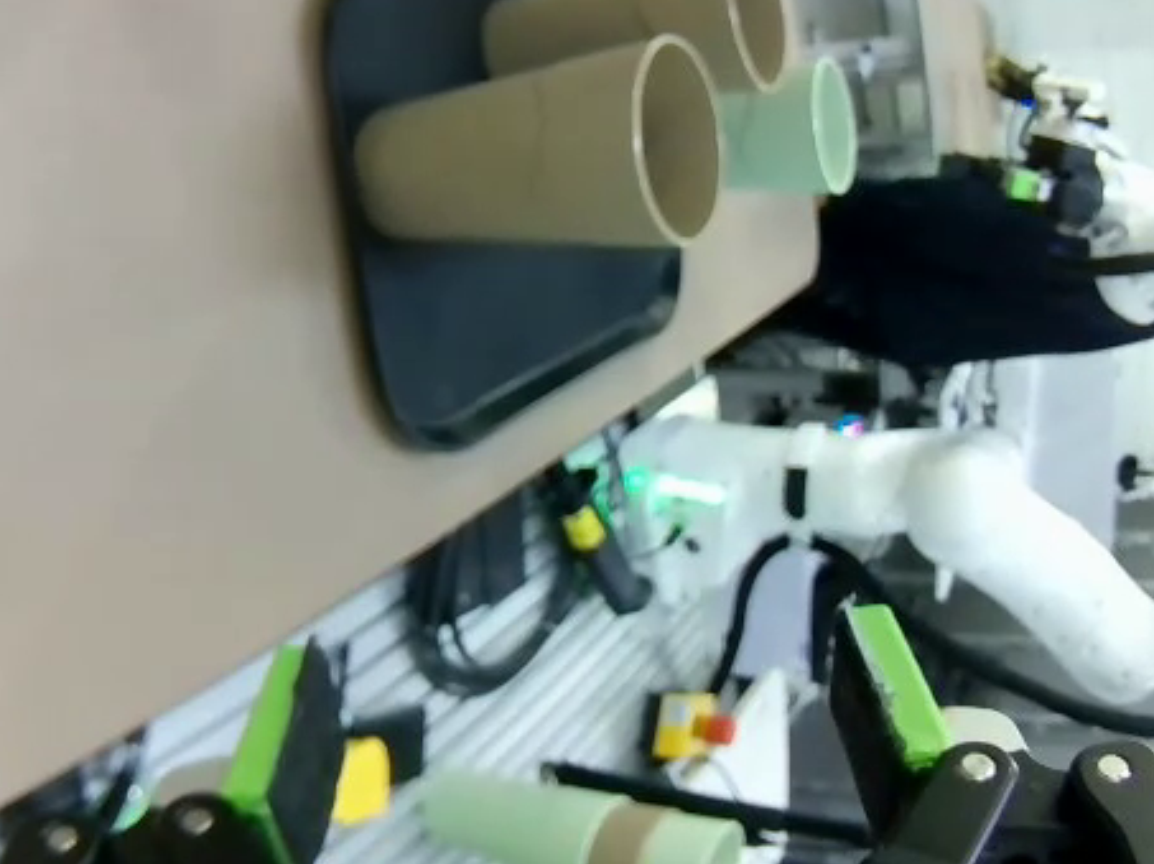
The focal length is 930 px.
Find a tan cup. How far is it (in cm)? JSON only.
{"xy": [543, 146], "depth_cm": 36.8}
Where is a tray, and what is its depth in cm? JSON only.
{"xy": [467, 324], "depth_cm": 51.2}
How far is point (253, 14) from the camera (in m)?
0.388
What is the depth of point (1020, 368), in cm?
229.8
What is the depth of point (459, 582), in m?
0.721
